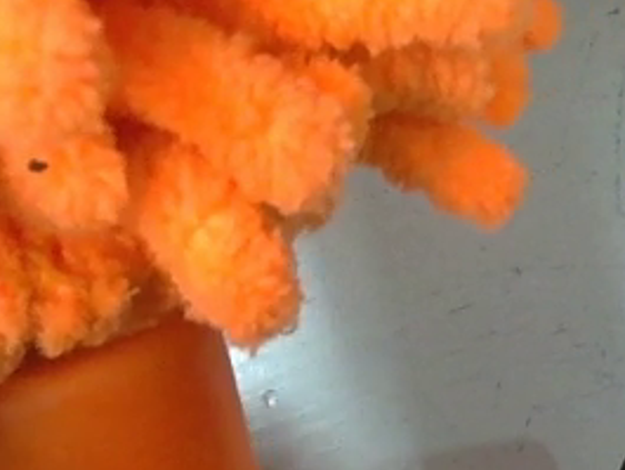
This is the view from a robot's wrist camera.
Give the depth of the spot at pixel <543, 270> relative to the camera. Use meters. approx. 0.165 m
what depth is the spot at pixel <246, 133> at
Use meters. approx. 0.067 m
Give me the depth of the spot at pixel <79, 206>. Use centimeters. approx. 6.8 cm
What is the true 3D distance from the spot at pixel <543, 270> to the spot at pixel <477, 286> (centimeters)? approx. 1.2 cm
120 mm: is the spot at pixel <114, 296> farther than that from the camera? nope
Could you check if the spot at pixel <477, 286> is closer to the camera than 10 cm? nope
